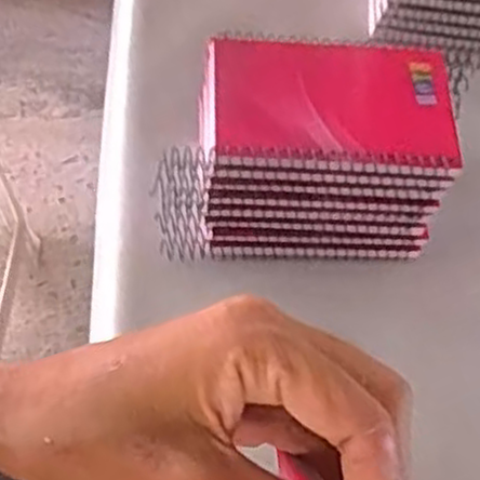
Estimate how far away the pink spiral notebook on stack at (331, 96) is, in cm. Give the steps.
Endpoints: (205, 96), (453, 112)
Physical span ≈ 13.7 cm
Span in pixels = sqrt((453 - 205)^2 + (112 - 96)^2) = 249 px
Focal length ≈ 820 px
Depth = focal length * physical span / span in pixels = 820 * 13.7 / 249 = 45.1 cm
